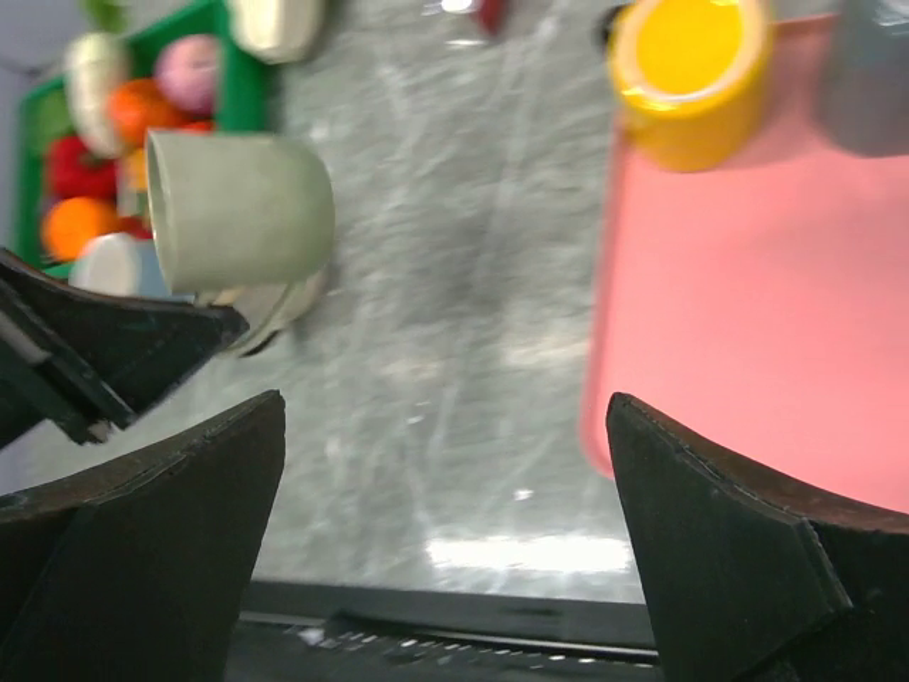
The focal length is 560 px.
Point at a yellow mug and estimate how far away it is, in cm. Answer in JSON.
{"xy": [689, 60], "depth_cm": 29.8}
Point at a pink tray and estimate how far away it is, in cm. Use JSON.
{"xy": [753, 313], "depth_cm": 35.1}
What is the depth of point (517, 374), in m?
0.419
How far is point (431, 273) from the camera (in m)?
0.462
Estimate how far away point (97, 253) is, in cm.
48.6
